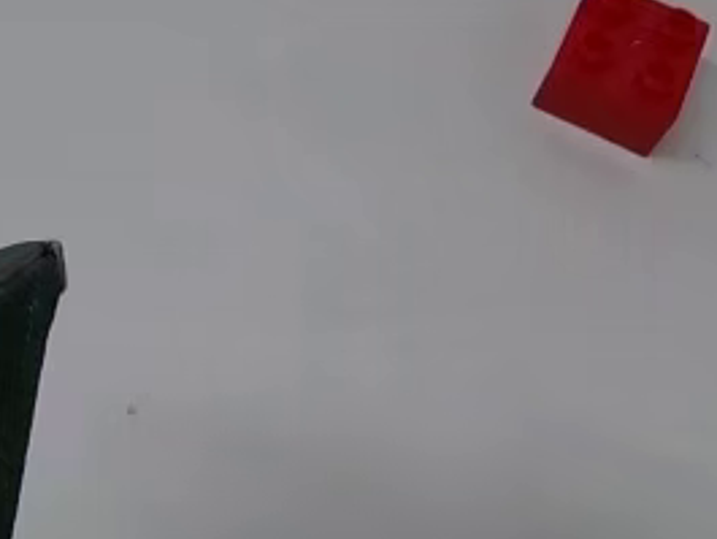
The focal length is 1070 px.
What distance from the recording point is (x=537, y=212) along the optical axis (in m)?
0.253

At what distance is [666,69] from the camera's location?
249 millimetres

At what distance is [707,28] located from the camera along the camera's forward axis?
0.856 feet

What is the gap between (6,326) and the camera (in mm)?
87

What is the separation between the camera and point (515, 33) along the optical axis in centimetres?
27.3

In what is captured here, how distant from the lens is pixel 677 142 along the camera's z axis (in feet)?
0.876

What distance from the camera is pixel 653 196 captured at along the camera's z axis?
25.9 centimetres

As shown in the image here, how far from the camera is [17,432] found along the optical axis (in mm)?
90

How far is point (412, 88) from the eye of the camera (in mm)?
262
